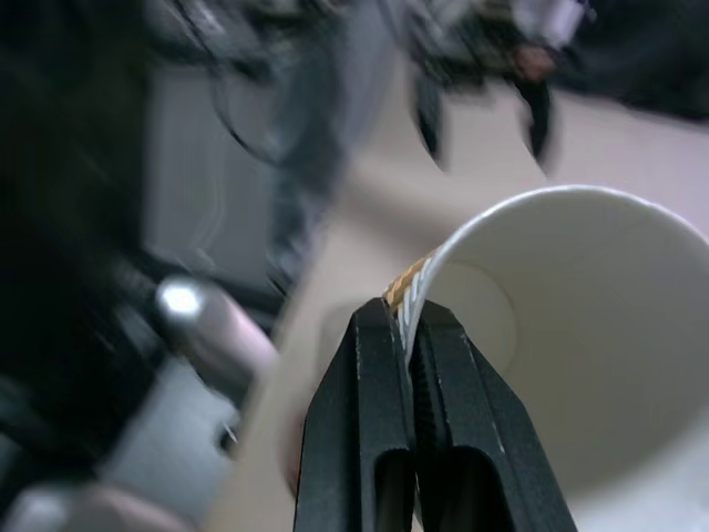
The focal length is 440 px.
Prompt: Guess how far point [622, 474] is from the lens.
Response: 9.6 centimeters

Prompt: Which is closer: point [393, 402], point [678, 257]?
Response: point [393, 402]

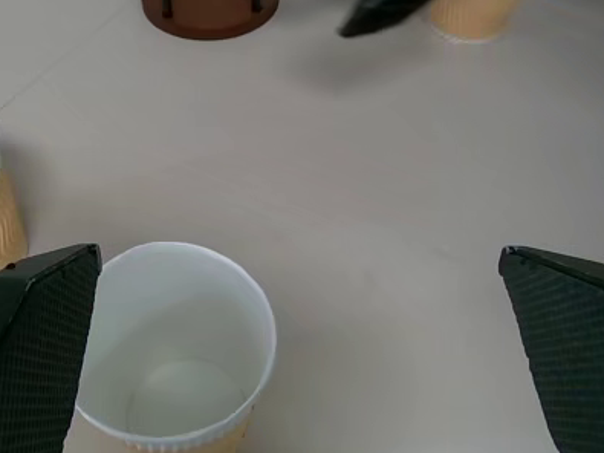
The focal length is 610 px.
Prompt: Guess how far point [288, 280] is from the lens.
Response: 31.5 centimeters

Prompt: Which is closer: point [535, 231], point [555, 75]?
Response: point [535, 231]

